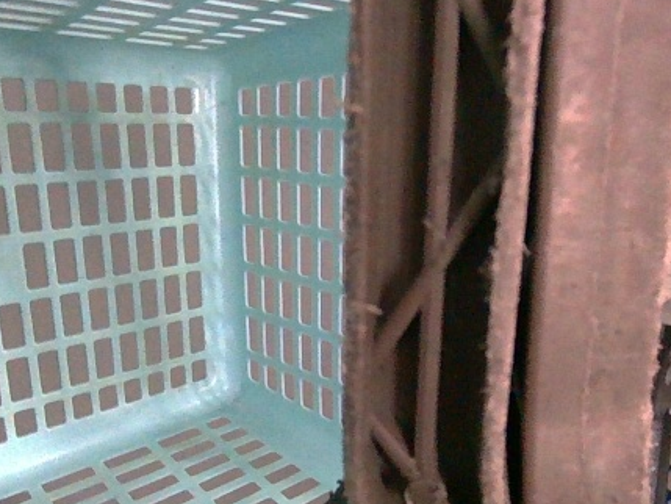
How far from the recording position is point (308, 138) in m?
0.301

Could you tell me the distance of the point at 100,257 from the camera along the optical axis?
0.327 meters

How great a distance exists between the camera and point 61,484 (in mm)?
317

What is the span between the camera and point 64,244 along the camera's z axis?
1.031ft

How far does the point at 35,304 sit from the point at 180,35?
0.474 ft

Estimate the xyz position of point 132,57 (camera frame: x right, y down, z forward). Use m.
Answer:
(-0.096, -0.092, 0.313)

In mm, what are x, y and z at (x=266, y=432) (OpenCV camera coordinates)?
(-39, 103, 354)

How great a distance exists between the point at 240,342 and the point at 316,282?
8.7cm

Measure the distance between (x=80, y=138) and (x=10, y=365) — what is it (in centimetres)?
11.3

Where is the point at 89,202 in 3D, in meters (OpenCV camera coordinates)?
(-0.118, -0.023, 0.317)

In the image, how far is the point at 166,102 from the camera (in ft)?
1.082

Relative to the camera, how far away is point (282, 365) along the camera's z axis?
0.351 metres

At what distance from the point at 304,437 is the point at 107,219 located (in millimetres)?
152

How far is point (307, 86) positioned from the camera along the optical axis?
0.293 meters

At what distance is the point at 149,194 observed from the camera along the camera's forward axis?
33.5 cm

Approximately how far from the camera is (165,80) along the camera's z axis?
1.070ft

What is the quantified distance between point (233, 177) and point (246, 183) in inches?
0.40

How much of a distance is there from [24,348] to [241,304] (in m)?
0.113
